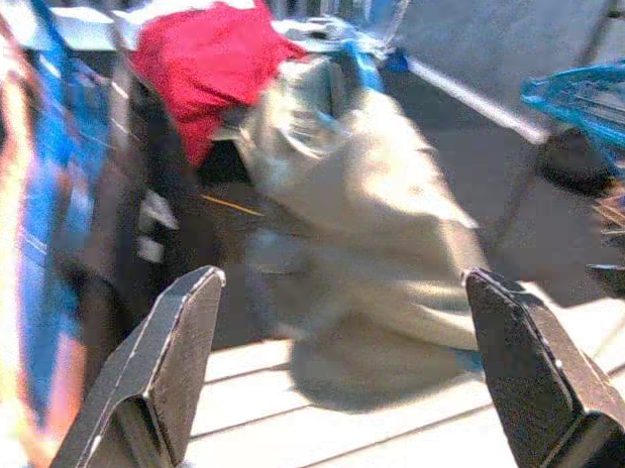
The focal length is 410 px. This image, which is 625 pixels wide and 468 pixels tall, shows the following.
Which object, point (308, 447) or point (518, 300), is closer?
point (518, 300)

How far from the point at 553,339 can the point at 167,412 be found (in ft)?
0.232

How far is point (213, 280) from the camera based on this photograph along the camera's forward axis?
0.102 meters

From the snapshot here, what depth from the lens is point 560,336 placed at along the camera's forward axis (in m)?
0.074

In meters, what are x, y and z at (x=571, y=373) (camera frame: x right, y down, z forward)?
(0.044, 0.024, 0.068)

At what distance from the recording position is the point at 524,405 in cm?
8.1

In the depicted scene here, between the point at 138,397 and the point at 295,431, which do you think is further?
the point at 295,431

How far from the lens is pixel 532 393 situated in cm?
7.7

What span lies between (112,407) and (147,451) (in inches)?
0.52

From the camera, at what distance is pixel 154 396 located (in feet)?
0.227

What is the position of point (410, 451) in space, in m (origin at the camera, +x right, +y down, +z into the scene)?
(0.203, 0.453, 0.846)

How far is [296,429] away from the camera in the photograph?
0.864 m

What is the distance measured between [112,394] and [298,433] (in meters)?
0.887

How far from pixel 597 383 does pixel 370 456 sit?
0.886 metres

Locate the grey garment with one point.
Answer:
(360,192)

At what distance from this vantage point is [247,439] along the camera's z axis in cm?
84.2

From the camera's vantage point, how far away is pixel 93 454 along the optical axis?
61 mm
